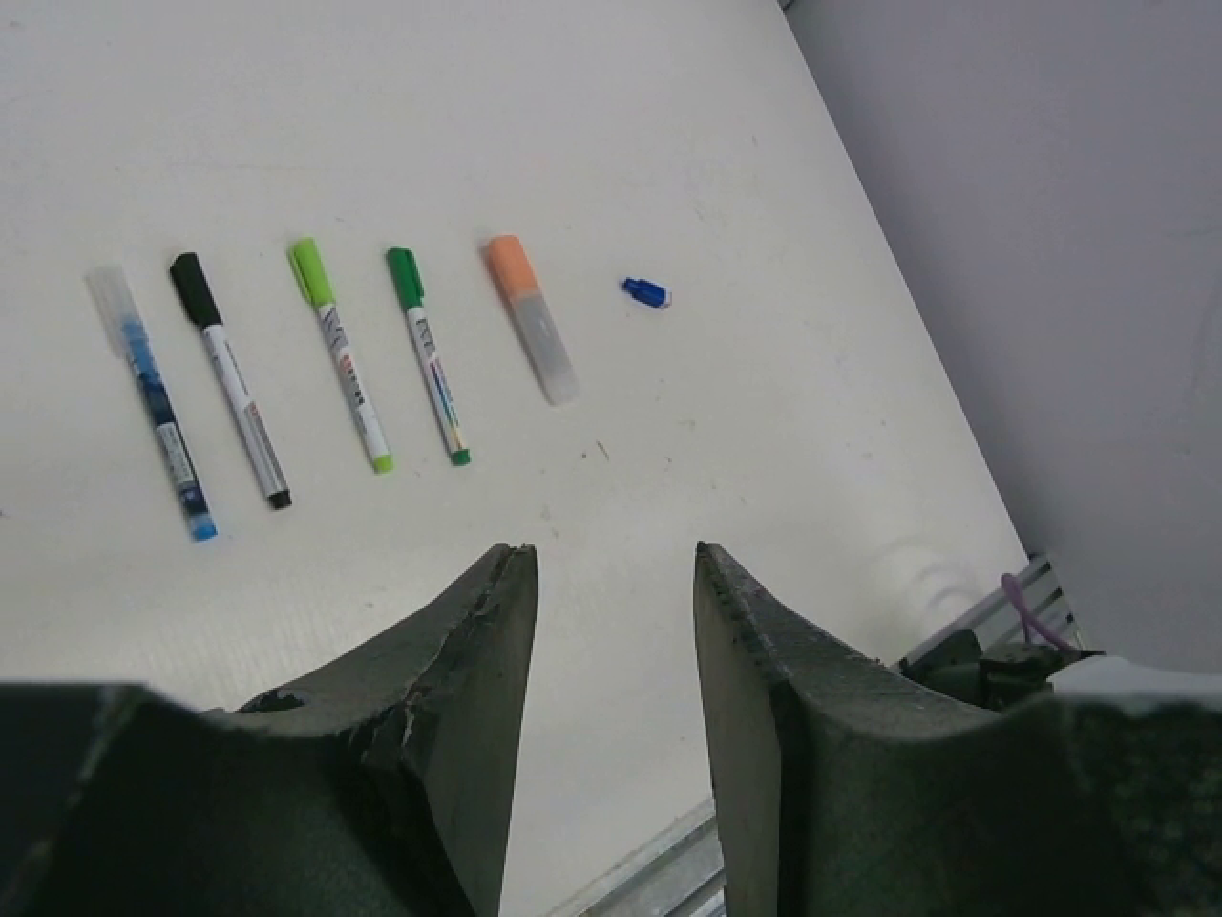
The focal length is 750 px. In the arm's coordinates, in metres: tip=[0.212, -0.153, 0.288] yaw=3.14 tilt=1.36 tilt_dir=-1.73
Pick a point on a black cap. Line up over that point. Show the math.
Black cap: pixel (188, 277)
Spot straight below the gripper: (294, 698)
Error right in the picture: about -0.090 m
Error up in the picture: about 0.197 m
Picture right, in the arm's axes = (cos(yaw), sin(yaw)) = (cos(3.14), sin(3.14)) = (-1.000, 0.002)
Picture up, in the arm's axes = (-sin(yaw), cos(yaw)) = (-0.002, -1.000)
Move = error right * picture right + error up * picture up = -0.090 * (-1.000, 0.002) + 0.197 * (-0.002, -1.000) = (0.090, -0.197) m
New position = tip + move = (0.212, -0.153) + (0.090, -0.197) = (0.302, -0.350) m
Length of the move = sqrt(0.090^2 + (-0.197)^2) = 0.217 m
Already lined up (within 0.02 m)? 0.217 >= 0.02, so no
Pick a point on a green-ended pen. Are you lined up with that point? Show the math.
Green-ended pen: pixel (302, 256)
Spot straight below the gripper: (294, 698)
Error right in the picture: about -0.040 m
Error up in the picture: about 0.234 m
Picture right, in the arm's axes = (cos(yaw), sin(yaw)) = (cos(3.14), sin(3.14)) = (-1.000, 0.002)
Picture up, in the arm's axes = (-sin(yaw), cos(yaw)) = (-0.002, -1.000)
Move = error right * picture right + error up * picture up = -0.040 * (-1.000, 0.002) + 0.234 * (-0.002, -1.000) = (0.040, -0.234) m
New position = tip + move = (0.212, -0.153) + (0.040, -0.234) = (0.252, -0.387) m
Length of the move = sqrt(0.040^2 + (-0.234)^2) = 0.237 m
Lined up (within 0.02 m)? 0.237 >= 0.02, so no
